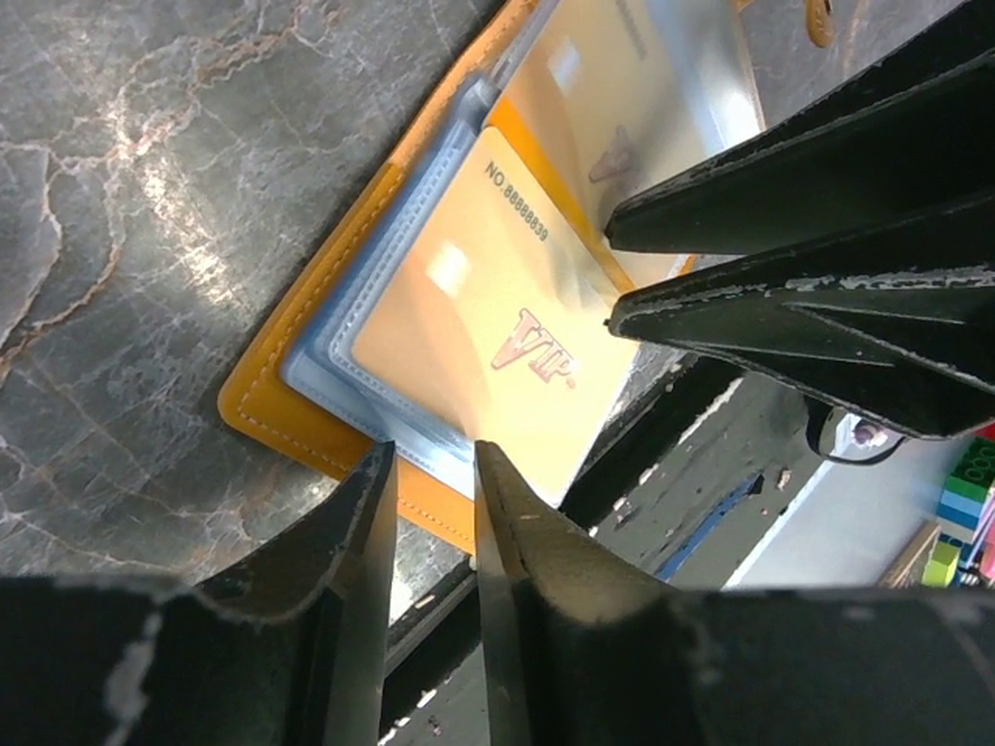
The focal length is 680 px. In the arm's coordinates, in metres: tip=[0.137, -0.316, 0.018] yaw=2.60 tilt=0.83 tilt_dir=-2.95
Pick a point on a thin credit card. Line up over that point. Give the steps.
Thin credit card: pixel (484, 341)
Where the gripper would land: (425, 454)
Offset right in the picture ≈ 0.015 m
Offset up in the picture ≈ 0.024 m
Picture right, in the arm's axes = (cos(yaw), sin(yaw)) = (cos(2.60), sin(2.60)) = (-0.857, 0.516)
Picture up, in the arm's axes = (-sin(yaw), cos(yaw)) = (-0.516, -0.857)
Move = offset right × picture right + offset up × picture up = 0.015 × (-0.857, 0.516) + 0.024 × (-0.516, -0.857) = (-0.025, -0.013) m
Target = tip + move = (0.137, -0.316) + (-0.025, -0.013) = (0.112, -0.329) m
Distance to move = √((-0.025)² + (-0.013)²) = 0.028 m
Lined up before moving (within 0.02 m)? 0.028 ≥ 0.02, so no
